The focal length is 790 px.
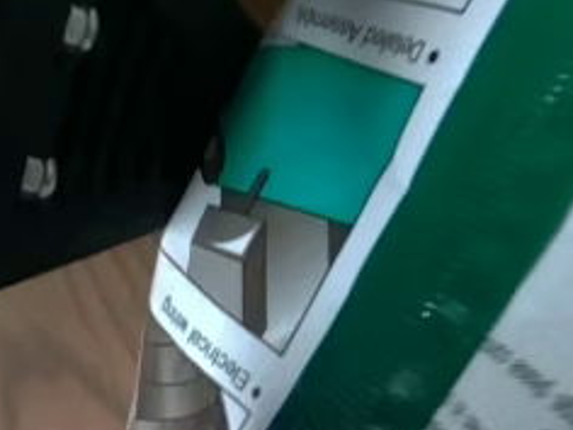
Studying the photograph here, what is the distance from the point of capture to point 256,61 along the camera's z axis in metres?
0.14

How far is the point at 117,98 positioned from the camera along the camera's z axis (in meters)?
0.11

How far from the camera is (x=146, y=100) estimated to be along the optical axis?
0.386 feet

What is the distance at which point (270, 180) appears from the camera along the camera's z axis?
5.14 inches

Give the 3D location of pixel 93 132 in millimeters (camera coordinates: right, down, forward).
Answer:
(-27, -12, 111)

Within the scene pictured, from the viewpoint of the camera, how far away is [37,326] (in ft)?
0.75

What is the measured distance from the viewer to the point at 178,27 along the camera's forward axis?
0.12 m

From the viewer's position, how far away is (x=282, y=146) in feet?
0.43

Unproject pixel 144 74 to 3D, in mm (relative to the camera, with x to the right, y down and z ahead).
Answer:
(-21, -20, 115)

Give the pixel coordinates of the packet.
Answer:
(518,348)

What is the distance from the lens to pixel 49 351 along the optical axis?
22.1cm
